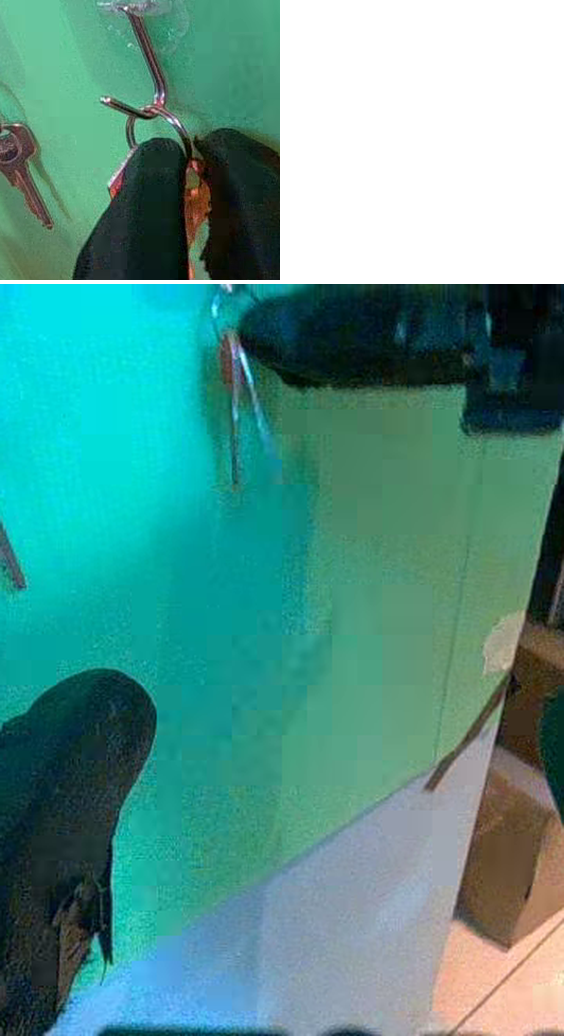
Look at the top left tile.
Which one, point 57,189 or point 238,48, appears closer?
point 238,48

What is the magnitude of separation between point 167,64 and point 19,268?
29.9 cm

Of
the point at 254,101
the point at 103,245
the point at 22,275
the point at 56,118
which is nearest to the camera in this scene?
the point at 103,245

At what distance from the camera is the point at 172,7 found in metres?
0.089

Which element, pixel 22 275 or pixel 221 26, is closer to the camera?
pixel 221 26

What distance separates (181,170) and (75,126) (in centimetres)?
6.6

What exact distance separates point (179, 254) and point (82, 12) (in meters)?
0.068

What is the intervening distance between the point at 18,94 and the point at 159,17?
3.25 inches

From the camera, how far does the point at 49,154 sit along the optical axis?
17.5cm

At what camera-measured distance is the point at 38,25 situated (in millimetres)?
124

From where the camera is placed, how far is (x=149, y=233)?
69 mm

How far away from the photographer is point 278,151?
0.094m

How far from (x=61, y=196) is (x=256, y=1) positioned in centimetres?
14.1

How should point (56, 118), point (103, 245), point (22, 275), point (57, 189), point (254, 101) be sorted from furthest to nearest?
point (22, 275) → point (57, 189) → point (56, 118) → point (254, 101) → point (103, 245)

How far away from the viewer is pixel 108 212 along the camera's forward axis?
3.02 inches

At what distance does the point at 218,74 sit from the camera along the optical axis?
0.092 meters

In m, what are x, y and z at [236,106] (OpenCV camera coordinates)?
(0.021, -0.007, 0.094)

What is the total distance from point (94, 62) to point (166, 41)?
0.092ft

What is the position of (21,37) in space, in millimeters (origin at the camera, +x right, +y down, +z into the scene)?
(-37, -32, 134)

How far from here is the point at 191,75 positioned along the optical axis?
9.7cm

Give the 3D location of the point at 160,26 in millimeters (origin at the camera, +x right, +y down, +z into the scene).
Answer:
(5, -25, 94)

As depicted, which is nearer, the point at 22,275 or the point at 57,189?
the point at 57,189

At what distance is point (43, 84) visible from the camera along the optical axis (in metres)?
0.143
